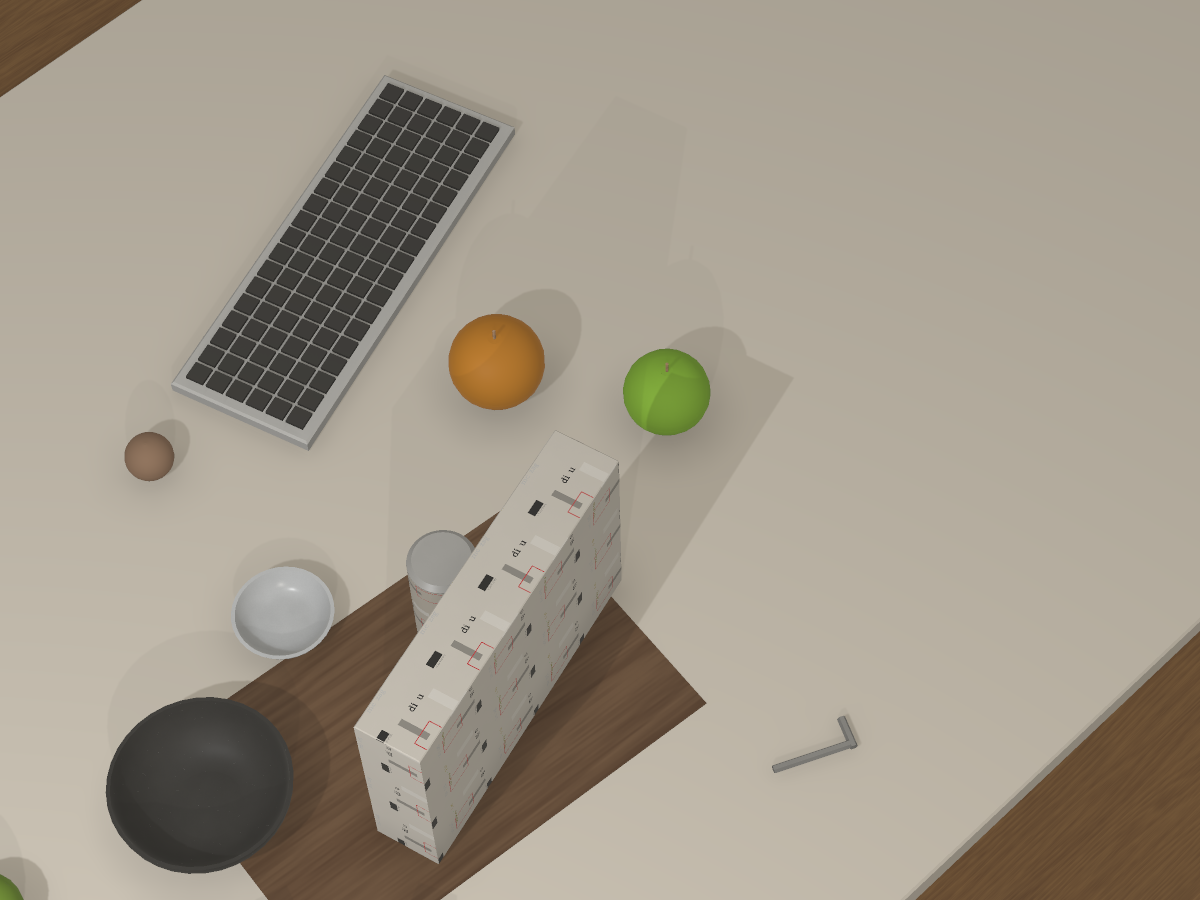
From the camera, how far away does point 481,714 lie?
1.913 m

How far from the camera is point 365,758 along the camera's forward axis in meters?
1.882

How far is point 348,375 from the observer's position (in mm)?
2192

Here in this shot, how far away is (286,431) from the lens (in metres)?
2.166

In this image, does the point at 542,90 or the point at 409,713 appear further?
the point at 542,90

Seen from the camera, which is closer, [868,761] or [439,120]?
[868,761]

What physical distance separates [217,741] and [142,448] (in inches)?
10.07

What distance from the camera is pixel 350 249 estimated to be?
225.4cm

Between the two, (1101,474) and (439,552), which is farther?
(1101,474)

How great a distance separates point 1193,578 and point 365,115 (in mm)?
811

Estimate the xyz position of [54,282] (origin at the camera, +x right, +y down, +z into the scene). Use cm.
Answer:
(-46.2, -14.2, 226.1)

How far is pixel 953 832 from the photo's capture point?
1.995 metres

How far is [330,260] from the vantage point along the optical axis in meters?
2.246

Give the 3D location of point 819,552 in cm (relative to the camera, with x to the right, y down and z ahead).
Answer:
(17.4, 8.1, 211.7)

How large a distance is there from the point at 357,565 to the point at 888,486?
43.0 centimetres

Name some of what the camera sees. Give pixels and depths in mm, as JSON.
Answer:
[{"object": "box", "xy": [493, 647], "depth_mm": 1870}, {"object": "bowl", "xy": [282, 612], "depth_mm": 2093}]

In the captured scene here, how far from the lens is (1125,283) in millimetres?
2241

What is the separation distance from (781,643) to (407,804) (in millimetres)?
340
